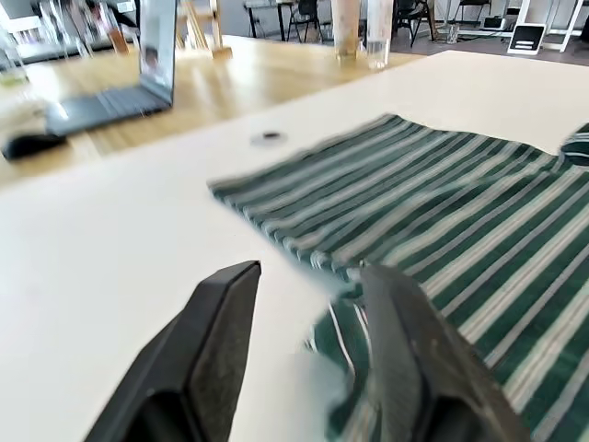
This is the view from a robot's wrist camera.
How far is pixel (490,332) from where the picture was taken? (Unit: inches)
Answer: About 6.6 inches
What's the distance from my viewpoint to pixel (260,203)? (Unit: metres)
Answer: About 0.287 metres
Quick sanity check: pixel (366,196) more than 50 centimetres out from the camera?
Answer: Nope
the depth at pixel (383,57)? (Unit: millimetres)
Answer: About 681 millimetres
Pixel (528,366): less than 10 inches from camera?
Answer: Yep
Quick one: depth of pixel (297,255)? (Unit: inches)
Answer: About 9.1 inches
